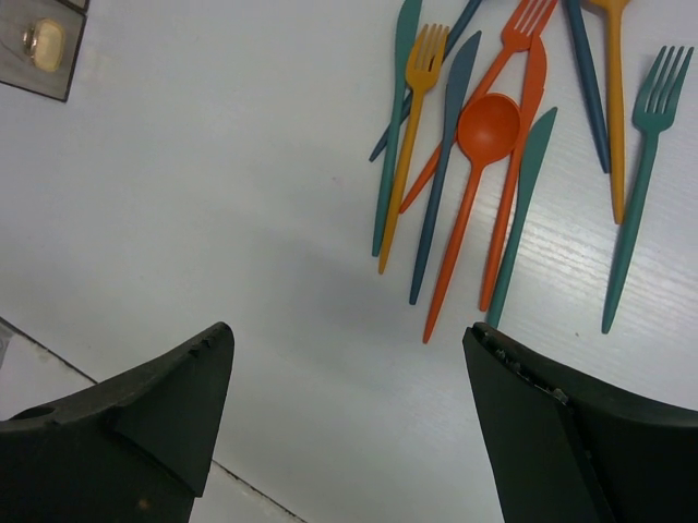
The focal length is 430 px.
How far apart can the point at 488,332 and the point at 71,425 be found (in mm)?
105

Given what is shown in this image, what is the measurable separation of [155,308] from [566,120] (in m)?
0.350

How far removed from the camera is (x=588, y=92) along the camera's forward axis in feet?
0.883

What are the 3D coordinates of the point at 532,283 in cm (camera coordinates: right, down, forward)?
(12.1, 1.3, 28.9)

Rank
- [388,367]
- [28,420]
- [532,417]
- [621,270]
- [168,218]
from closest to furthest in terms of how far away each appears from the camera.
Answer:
1. [28,420]
2. [532,417]
3. [621,270]
4. [388,367]
5. [168,218]

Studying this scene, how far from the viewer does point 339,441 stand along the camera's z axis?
333 mm

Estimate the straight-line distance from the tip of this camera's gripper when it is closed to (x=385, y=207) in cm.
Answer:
17.4

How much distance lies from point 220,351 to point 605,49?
0.957 ft

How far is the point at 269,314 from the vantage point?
13.43 inches

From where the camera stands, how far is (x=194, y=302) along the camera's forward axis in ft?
1.177

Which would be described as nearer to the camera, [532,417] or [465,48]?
[532,417]

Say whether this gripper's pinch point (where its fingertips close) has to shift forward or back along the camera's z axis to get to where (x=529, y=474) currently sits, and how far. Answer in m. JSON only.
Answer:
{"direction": "back", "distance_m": 0.053}

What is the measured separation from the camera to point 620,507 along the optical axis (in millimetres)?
66

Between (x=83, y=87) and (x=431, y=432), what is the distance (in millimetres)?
411

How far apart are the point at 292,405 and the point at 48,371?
252 millimetres

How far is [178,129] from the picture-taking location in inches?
13.87

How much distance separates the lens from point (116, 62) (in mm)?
364

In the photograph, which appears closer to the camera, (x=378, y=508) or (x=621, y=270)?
(x=621, y=270)

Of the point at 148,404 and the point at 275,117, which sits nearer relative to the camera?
the point at 148,404

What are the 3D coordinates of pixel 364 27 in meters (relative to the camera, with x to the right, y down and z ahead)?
(0.007, -0.171, 0.307)

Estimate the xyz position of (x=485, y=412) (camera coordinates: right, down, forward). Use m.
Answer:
(0.039, 0.044, 0.127)

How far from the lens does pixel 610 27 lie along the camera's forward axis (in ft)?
0.857

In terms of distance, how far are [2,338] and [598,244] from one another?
1.728ft

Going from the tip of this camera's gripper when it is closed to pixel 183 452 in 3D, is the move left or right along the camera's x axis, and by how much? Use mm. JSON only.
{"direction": "left", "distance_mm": 40}

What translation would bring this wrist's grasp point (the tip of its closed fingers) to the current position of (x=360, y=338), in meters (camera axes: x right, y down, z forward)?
(0.007, 0.032, 0.174)

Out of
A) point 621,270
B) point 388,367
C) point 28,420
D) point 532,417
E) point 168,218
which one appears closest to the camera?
point 28,420

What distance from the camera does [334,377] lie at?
330 millimetres
